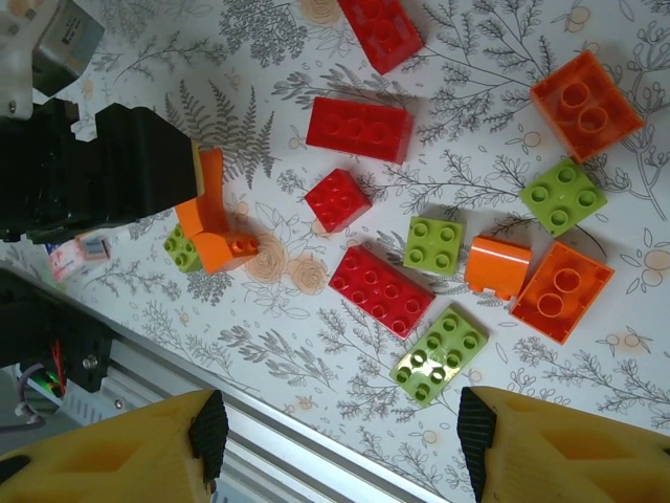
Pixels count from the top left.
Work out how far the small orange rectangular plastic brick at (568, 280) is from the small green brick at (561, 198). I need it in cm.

That's roughly 4.4 cm.

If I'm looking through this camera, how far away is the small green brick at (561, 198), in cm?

Close to 21.7 cm.

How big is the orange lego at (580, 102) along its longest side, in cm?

It's about 4.6 cm long.

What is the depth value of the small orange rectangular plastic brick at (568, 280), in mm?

It's 219 mm away.

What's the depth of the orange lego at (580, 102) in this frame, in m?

Somewhere near 0.211 m.

